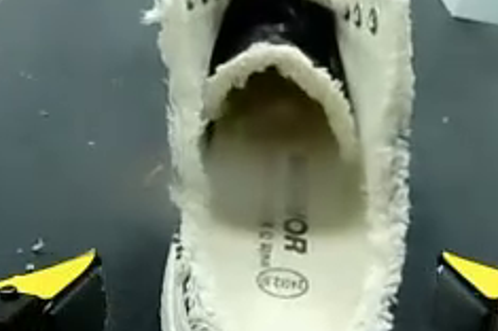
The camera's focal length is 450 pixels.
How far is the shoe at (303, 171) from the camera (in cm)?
14.0
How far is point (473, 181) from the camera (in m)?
0.22
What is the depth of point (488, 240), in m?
0.19
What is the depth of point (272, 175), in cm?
17.1
